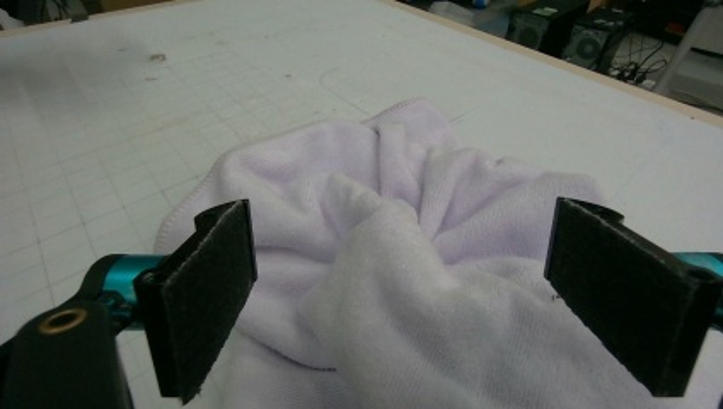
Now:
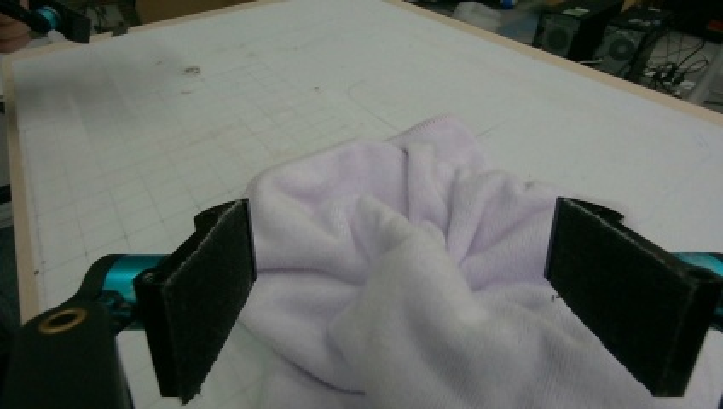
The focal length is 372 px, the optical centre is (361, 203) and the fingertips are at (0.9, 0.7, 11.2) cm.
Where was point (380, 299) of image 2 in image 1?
[349, 271]
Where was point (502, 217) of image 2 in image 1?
[473, 192]
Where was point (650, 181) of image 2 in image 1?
[617, 161]
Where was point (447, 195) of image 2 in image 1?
[419, 173]
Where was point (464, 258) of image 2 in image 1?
[437, 233]
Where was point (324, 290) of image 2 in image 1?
[294, 268]
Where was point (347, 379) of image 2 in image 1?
[317, 356]
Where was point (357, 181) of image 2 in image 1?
[327, 161]
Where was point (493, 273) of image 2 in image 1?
[465, 248]
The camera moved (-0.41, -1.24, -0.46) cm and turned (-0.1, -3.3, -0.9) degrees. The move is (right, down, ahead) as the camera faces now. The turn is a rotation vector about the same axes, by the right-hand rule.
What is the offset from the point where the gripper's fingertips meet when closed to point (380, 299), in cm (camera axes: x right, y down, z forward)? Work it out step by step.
Match in image 1: (349, 271)
Lens distortion: small
Corrected for the turn = (349, 271) rotated by (0.1, 3.3, 0.9) degrees = (369, 270)
Disparity in y = 270 - 299 = -29 px
Pixels from centre = 270 - 203 = 67 px
Depth = (focal length · move down - pixels from centre · move ahead) / disparity = (372 · (-1.24) - 67 · (-0.46)) / (-29) = (-461.28 - (-30.82)) / (-29) = -430.46 / (-29) = 14.8 cm
Right of the camera = (x - centre x) · depth / focal length = (380 - 361) · 14.8 / 372 = 0.8 cm
Down from the camera = (y - centre y) · depth / focal length = (299 - 203) · 14.8 / 372 = 3.8 cm
From the fingertips = (right, down, depth) - fingertips = (0.8, 3.8, 14.8) - (0.9, 0.7, 11.2) = (-0.1, 3.1, 3.6) cm
Between the fingers? no
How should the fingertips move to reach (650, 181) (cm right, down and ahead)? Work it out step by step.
Match in image 1: (617, 161)
Lens distortion: small
Corrected for the turn = (617, 161) rotated by (0.1, 3.3, 0.9) degrees = (651, 163)
Disparity in y = 163 - 181 = -18 px
Pixels from centre = 163 - 203 = -40 px
Depth = (focal length · move down - pixels from centre · move ahead) / disparity = (372 · (-1.24) - (-40) · (-0.46)) / (-18) = (-461.28 - 18.4) / (-18) = -479.68 / (-18) = 26.6 cm
Right of the camera ≈ 20.9 cm
Down from the camera ≈ -1.6 cm
From the fingertips = (right, down, depth) - fingertips = (20.9, -1.6, 26.6) - (0.9, 0.7, 11.2) = (20.0, -2.3, 15.4) cm
Between the fingers? no
